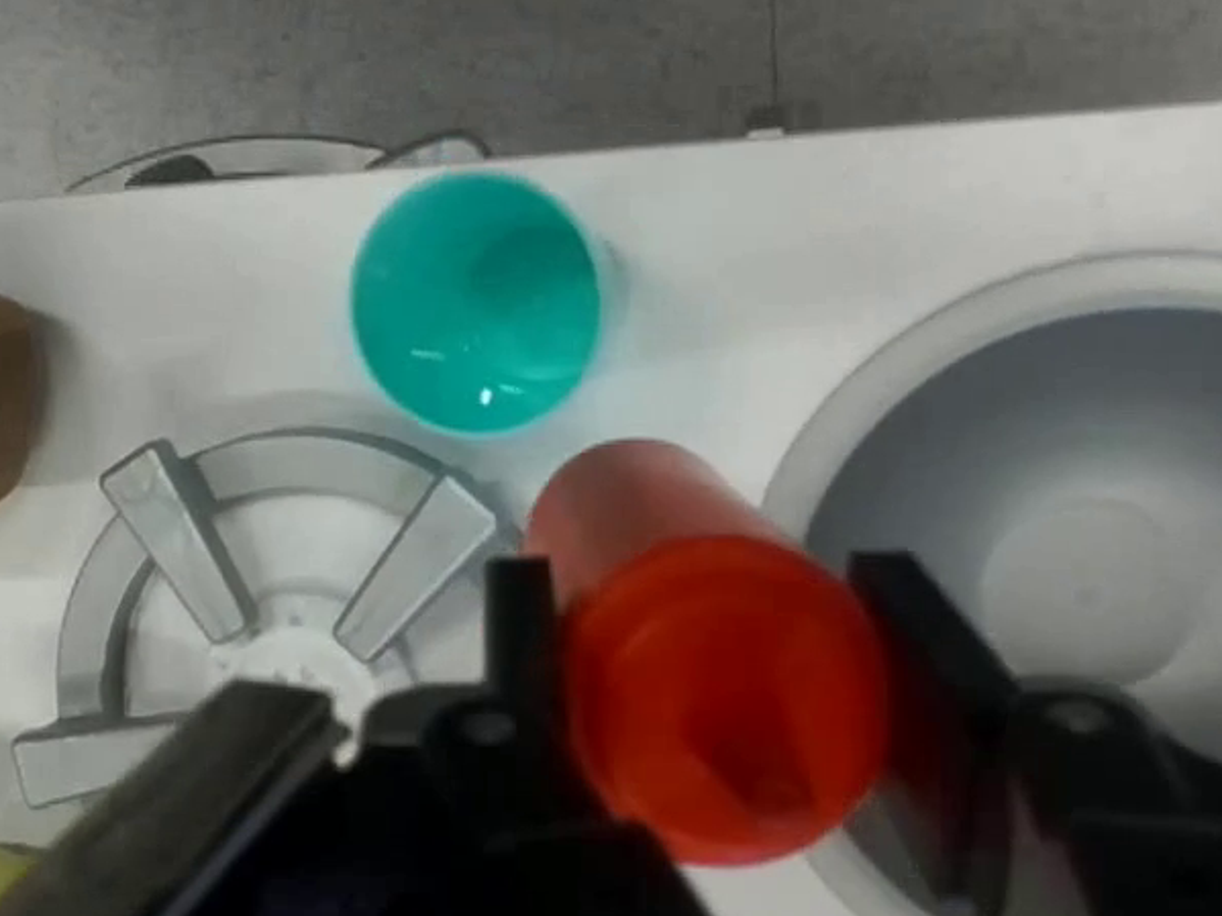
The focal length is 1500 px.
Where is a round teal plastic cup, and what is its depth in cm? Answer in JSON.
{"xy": [478, 304], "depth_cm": 28.8}
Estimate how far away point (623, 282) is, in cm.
33.0
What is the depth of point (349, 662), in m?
0.344
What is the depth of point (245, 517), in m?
0.356
